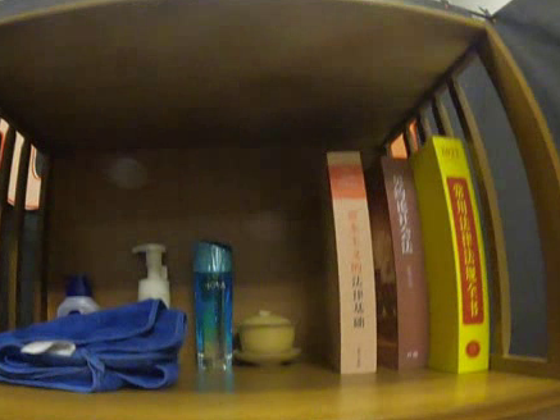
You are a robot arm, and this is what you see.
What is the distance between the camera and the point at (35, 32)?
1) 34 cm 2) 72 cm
1
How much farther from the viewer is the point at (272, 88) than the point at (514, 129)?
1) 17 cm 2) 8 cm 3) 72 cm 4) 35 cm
1
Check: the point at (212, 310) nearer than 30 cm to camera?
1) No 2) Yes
1
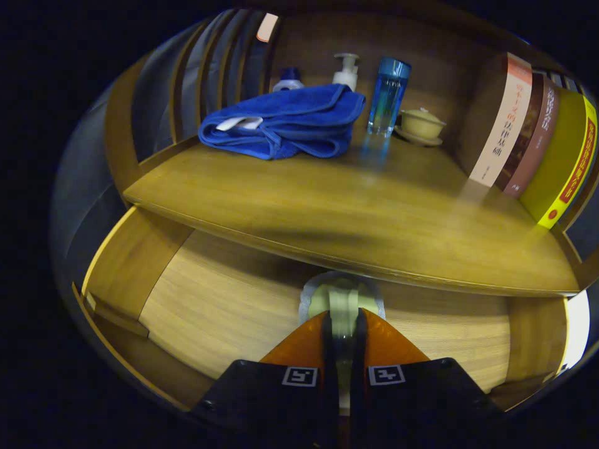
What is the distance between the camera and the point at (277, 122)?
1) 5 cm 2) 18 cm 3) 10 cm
2
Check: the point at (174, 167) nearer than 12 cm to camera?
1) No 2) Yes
1
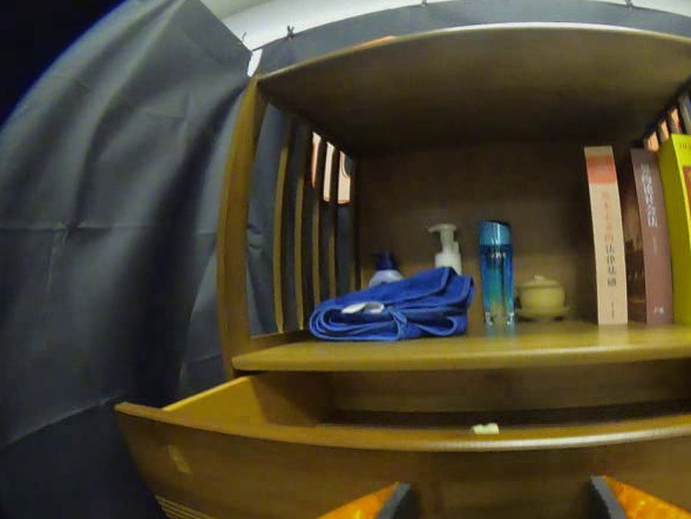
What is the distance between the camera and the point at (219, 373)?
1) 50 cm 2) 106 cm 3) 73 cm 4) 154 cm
2
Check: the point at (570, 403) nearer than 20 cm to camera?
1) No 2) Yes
1
